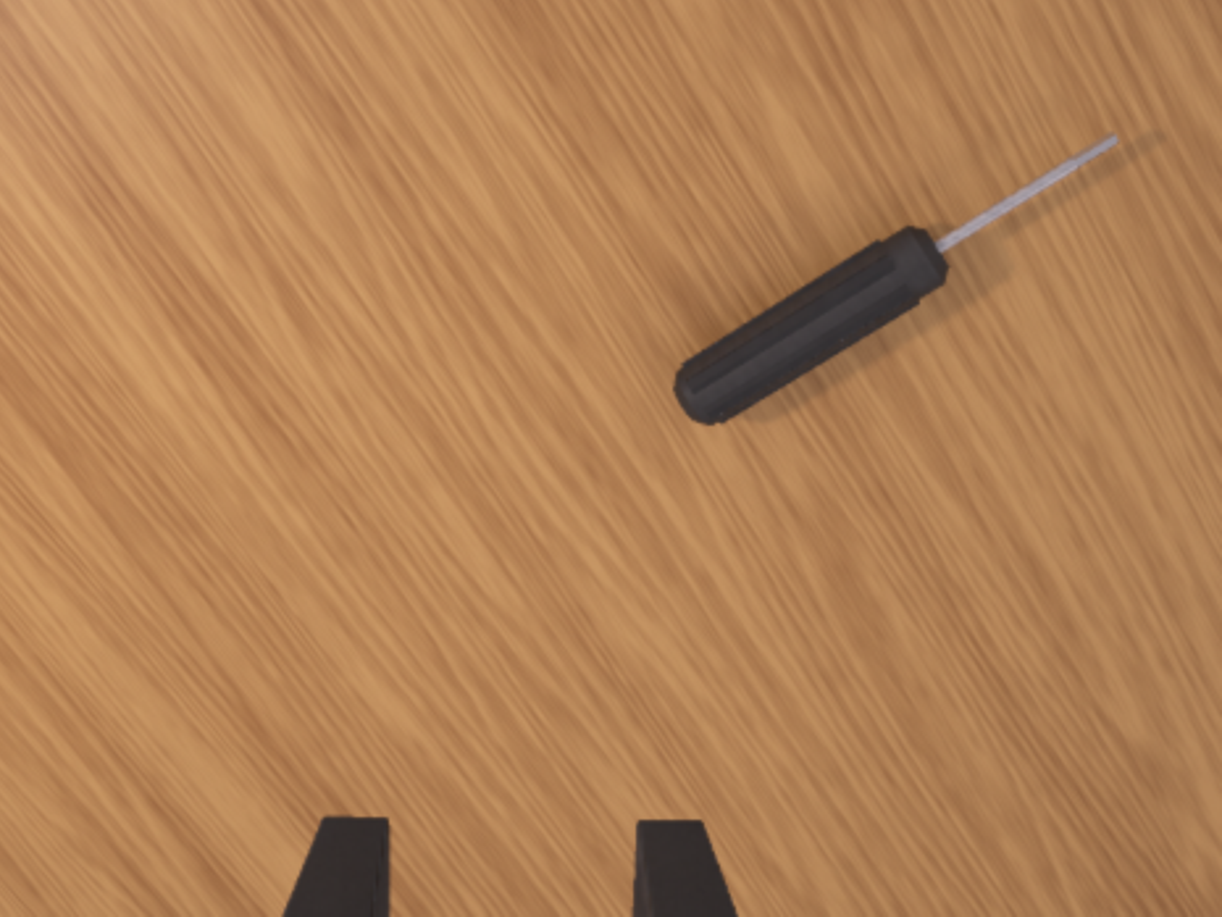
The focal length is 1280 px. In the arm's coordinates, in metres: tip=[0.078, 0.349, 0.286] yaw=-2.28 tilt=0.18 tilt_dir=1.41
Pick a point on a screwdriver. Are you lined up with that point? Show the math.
Screwdriver: at (837, 308)
Going straight down, the gripper lands at: (664, 231)
Offset right in the picture ≈ 0.042 m
Offset up in the picture ≈ -0.012 m
Picture right, in the arm's axes = (cos(yaw), sin(yaw)) = (cos(-2.28), sin(-2.28)) = (-0.651, -0.759)
Picture up, in the arm's axes = (-sin(yaw), cos(yaw)) = (0.759, -0.651)
Move = offset right × picture right + offset up × picture up = 0.042 × (-0.651, -0.759) + (-0.012) × (0.759, -0.651) = (-0.036, -0.024) m
New position = tip + move = (0.078, 0.349) + (-0.036, -0.024) = (0.042, 0.325) m
Length of the move = √((-0.036)² + (-0.024)²) = 0.043 m
Lined up (within 0.02 m)? 0.043 ≥ 0.02, so no
